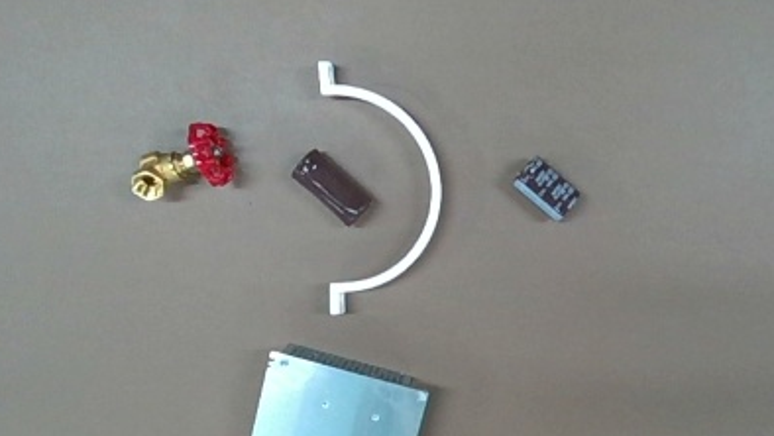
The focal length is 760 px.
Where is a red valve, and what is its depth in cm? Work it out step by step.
Position in the image: (209, 148)
Edges: (200, 125), (223, 183)
Span in pixels = sqrt((223 - 200)^2 + (183 - 125)^2) = 62 px
Real span ≈ 4.7 cm
Distance from the camera = focal length * real span / span in pixels = 760 * 4.7 / 62 = 57.6 cm
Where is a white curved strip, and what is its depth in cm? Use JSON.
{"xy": [332, 89], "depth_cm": 58.8}
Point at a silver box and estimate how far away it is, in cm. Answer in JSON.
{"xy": [336, 419], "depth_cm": 61.2}
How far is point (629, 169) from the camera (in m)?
0.61
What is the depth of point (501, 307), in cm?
63.2
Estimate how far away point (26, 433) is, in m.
0.66
